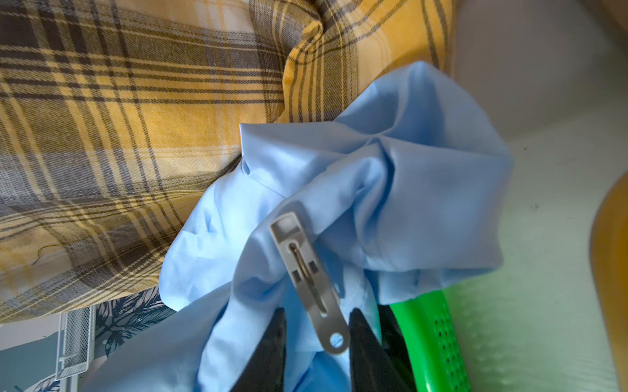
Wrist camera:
How far should I advance the hand so its fingertips are level with the soft yellow plaid shirt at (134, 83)? A rough figure will do.
Answer:
Something like 0.11 m.
How far should I advance the hand so its fingertips are level with the green basket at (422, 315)? A rough figure will do.
Answer:
Something like 0.01 m.
pointing line of jaws within 0.03 m of the green basket
Answer:
No
Should the hand be moved left or right to match up with the soft yellow plaid shirt?
Answer:
Left for the soft yellow plaid shirt.
